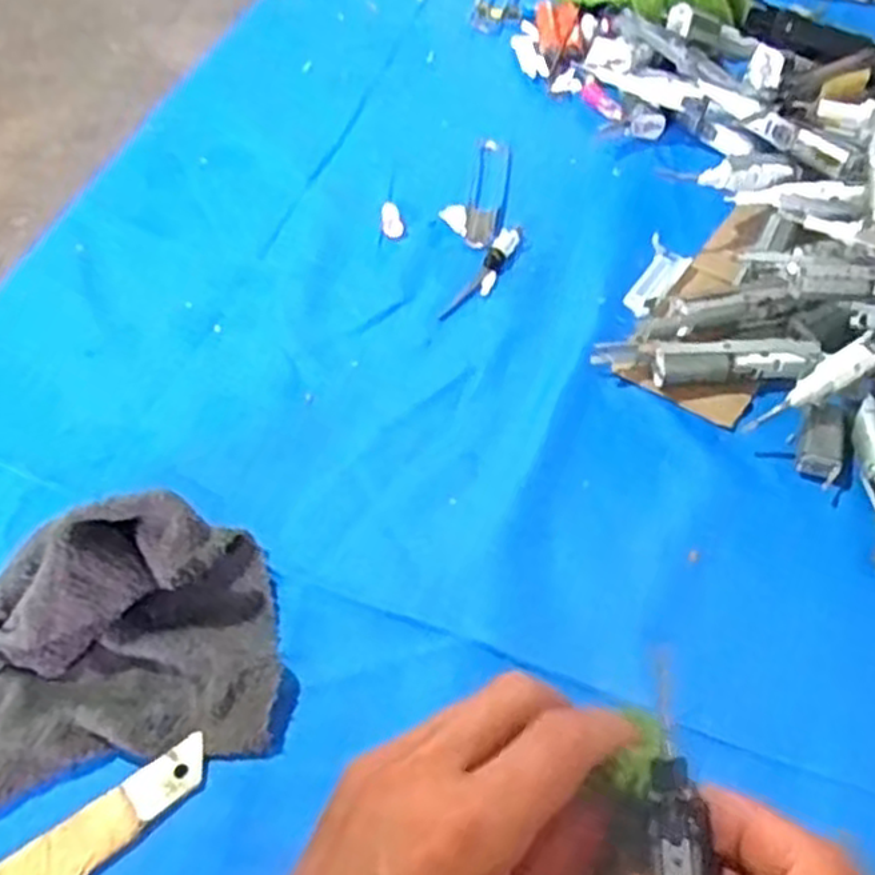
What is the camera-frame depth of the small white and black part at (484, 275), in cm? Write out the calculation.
Edges: (505, 228), (443, 319)
True size across the line of sight ≈ 5.9 cm
Size in pixels = √((505 − 443)² + (319 − 228)²) = 110 px
Focal length ≈ 900 px
Depth = focal length × true size / size in pixels = 900 × 5.9 / 110 = 48.3 cm
